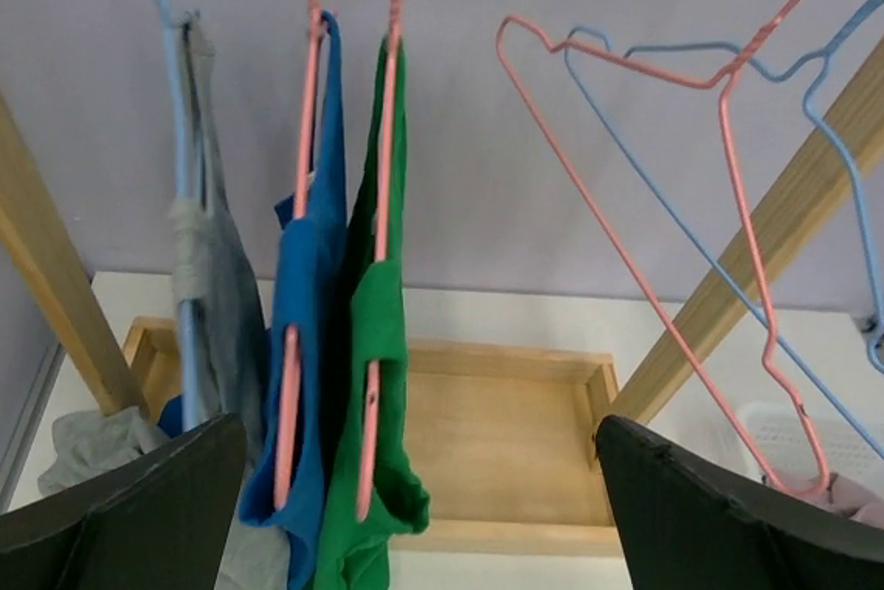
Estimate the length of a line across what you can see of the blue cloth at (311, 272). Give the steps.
Physical size ≈ 31.3 cm
Endpoints: (279, 525), (341, 44)
Size in pixels = √((341 − 279)² + (525 − 44)²) = 485 px
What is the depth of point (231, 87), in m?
0.585
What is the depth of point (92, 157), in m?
0.642
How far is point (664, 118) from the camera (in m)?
0.639
